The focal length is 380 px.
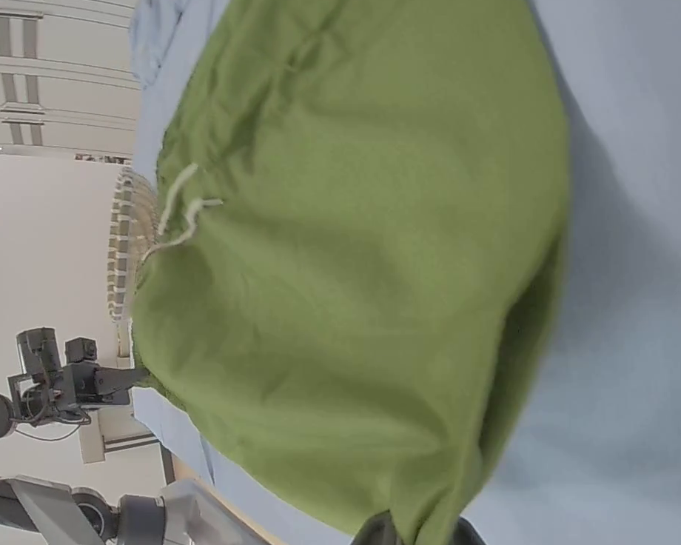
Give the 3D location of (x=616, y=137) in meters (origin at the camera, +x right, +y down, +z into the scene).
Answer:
(0.071, -0.039, 0.084)

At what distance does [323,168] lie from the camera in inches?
7.40

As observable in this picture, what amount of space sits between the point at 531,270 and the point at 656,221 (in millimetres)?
35

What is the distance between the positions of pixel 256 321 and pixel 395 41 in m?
0.165

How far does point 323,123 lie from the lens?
18.7cm

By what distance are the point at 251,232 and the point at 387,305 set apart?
12.0 cm

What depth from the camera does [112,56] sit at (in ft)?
4.902

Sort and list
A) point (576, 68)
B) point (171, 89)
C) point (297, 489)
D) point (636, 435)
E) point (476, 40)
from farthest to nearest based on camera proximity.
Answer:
point (171, 89) → point (297, 489) → point (476, 40) → point (576, 68) → point (636, 435)

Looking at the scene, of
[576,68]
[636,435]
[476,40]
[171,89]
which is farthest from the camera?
[171,89]

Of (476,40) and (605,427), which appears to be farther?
(476,40)

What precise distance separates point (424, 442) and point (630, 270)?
8.0 centimetres

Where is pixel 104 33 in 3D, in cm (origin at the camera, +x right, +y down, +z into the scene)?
(-98.8, -97.7, 135.5)

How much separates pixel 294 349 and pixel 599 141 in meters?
0.156

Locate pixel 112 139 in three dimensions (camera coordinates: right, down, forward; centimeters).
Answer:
(-134.4, -78.7, 209.6)

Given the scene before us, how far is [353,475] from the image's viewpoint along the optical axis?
140mm

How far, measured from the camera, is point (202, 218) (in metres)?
0.293

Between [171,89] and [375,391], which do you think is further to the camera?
[171,89]

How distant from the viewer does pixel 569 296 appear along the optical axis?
9.3 centimetres

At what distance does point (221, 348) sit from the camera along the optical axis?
23.7cm

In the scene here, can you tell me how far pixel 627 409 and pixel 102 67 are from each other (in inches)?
82.84

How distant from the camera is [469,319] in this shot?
0.369 feet

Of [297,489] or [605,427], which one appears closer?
[605,427]

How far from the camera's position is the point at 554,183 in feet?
0.311
